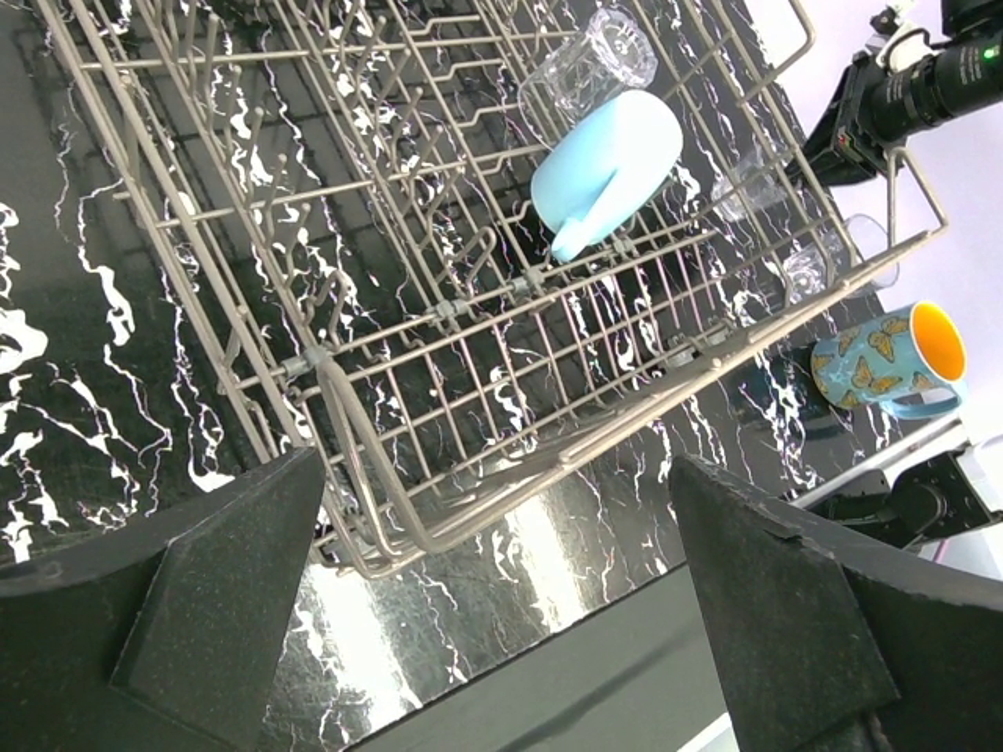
length (the light blue mug near (x=604, y=171)): 12.2 centimetres.
camera-nearest of the handle near (x=928, y=411) and the light blue mug near (x=604, y=171): The light blue mug.
the light blue mug near (x=604, y=171) grasp width: 7.5 centimetres.
